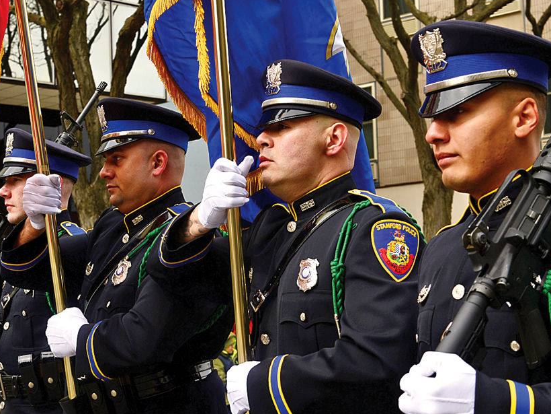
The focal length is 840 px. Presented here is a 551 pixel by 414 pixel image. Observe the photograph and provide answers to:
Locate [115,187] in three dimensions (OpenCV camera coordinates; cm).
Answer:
(-74, -9, 388)

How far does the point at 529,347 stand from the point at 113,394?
1967 mm

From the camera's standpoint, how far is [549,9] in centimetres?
966

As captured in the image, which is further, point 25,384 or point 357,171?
point 25,384

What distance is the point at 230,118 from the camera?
9.07 ft

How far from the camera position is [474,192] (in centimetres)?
229

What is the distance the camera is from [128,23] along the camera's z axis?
9326mm

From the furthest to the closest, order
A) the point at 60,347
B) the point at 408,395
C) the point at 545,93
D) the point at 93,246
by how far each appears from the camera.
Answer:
the point at 93,246, the point at 60,347, the point at 545,93, the point at 408,395

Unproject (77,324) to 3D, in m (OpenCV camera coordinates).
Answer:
(-0.81, 0.48, 3.41)

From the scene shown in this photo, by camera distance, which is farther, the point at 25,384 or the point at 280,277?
the point at 25,384

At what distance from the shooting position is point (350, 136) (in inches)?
119

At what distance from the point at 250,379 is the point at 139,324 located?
0.77 metres

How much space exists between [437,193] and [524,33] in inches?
309

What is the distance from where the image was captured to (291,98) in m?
2.92

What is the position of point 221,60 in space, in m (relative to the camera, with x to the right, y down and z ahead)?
(-0.18, -0.48, 2.75)

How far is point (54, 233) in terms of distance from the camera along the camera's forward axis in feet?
12.1

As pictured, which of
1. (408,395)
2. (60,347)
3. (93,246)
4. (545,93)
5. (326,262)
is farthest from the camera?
(93,246)

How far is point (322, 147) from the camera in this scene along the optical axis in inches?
115

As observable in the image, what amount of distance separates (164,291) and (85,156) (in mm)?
2171

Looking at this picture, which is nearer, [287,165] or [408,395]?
[408,395]

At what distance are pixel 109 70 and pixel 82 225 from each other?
27.2 feet

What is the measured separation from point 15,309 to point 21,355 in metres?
0.36

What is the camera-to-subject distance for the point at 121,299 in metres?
3.52
